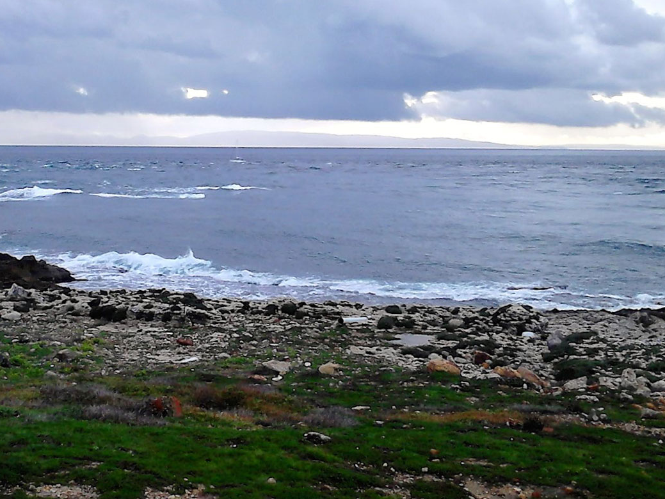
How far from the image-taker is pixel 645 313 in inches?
890

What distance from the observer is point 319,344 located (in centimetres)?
1800

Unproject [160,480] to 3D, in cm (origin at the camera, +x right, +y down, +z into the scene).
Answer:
(-192, 258, 762)

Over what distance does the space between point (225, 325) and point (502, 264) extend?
64.9 ft

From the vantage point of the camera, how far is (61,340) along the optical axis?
54.5ft

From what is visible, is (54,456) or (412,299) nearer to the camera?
(54,456)

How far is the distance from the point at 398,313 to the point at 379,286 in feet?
24.2

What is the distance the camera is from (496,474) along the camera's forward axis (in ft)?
28.7

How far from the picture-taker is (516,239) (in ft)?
143

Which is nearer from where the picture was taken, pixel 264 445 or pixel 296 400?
pixel 264 445

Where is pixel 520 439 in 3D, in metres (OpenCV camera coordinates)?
(2.78, 2.81, 10.26)

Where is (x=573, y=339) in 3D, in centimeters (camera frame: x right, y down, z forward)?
(666, 250, 1914)

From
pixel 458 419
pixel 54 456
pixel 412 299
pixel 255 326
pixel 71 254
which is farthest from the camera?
pixel 71 254

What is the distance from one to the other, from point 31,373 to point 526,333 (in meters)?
13.4

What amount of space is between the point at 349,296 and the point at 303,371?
13.3 meters

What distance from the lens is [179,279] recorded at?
3088 cm

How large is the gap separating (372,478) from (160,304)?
581 inches

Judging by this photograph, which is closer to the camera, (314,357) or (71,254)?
(314,357)

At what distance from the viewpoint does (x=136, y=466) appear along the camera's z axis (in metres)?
7.90

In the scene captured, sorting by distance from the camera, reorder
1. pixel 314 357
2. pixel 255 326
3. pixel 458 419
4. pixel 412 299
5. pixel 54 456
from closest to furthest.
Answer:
pixel 54 456 < pixel 458 419 < pixel 314 357 < pixel 255 326 < pixel 412 299

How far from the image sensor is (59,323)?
61.4 feet

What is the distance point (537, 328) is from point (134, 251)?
24.0m

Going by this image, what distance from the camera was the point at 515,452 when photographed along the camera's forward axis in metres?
9.56
